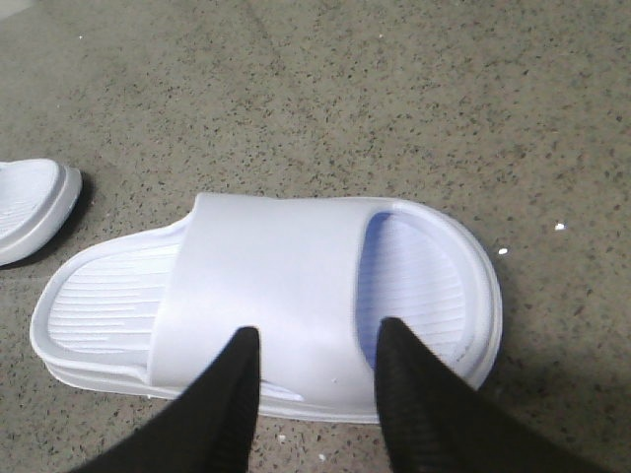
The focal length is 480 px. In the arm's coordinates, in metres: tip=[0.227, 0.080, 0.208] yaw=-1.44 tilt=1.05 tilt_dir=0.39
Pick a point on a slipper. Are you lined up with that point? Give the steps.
Slipper: pixel (134, 315)
Going straight down, the gripper lands at: (420, 435)
Gap right in the image: about -0.125 m
Gap up in the image: about 0.064 m
Image right, in the arm's axes = (cos(yaw), sin(yaw)) = (cos(-1.44), sin(-1.44)) = (0.130, -0.991)
Image up, in the arm's axes = (-sin(yaw), cos(yaw)) = (0.991, 0.130)
Move = gap right * image right + gap up * image up = -0.125 * (0.130, -0.991) + 0.064 * (0.991, 0.130) = (0.047, 0.132) m
Goal = tip + move = (0.227, 0.080) + (0.047, 0.132) = (0.274, 0.212) m
Length of the move = sqrt(0.047^2 + 0.132^2) = 0.140 m
Lined up (within 0.02 m)? 0.140 >= 0.02, so no
